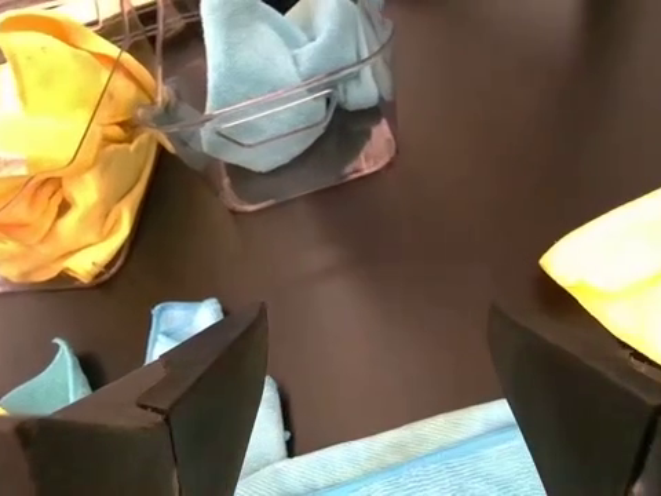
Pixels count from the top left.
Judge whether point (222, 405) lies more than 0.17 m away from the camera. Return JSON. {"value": false}
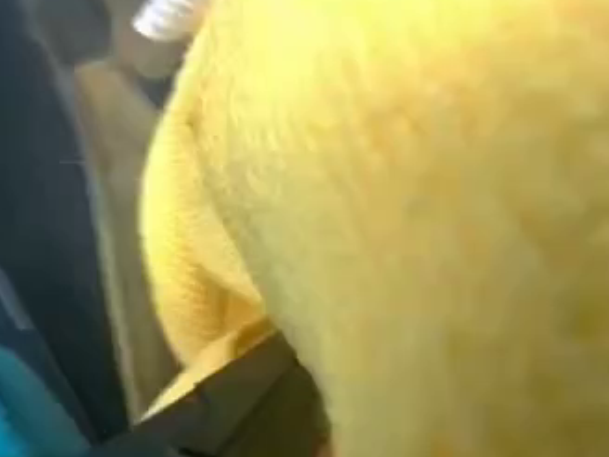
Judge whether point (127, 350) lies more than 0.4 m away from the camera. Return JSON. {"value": false}
